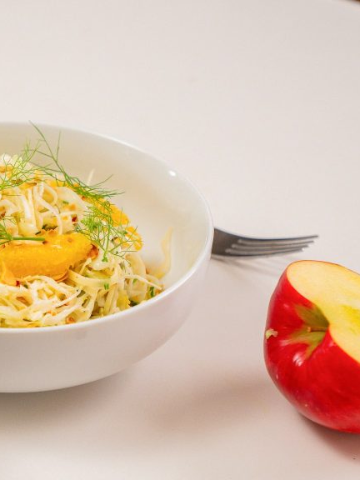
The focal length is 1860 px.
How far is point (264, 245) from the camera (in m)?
0.877
